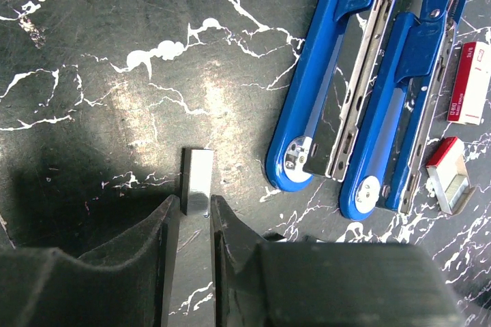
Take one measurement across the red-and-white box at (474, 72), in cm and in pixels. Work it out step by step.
Physical size: about 7.0 cm
Edge pixels: (463, 123), (481, 42)
Apparent size = sqrt((481 - 463)^2 + (123 - 42)^2) = 83 px
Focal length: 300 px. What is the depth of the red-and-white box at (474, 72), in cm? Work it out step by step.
Distance = focal length * physical size / apparent size = 300 * 7.0 / 83 = 25.3 cm
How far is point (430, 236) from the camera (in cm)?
29.5
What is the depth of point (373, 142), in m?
0.21
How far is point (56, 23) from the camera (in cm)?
11.6
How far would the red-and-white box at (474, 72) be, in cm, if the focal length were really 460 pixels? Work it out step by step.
Distance = focal length * physical size / apparent size = 460 * 7.0 / 83 = 38.8 cm
